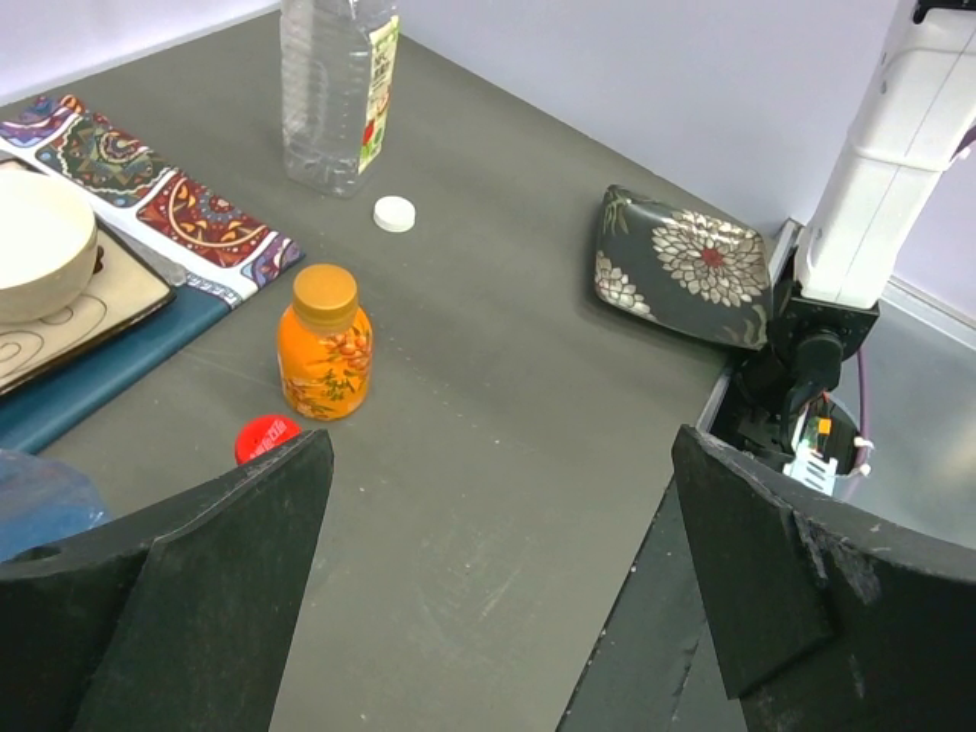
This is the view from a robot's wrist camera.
Can you tell whether the orange juice bottle is broader than 90mm? (yes/no)

no

Which of the two, the orange juice bottle or the white cap at (394,214), is further from the camera?

the white cap

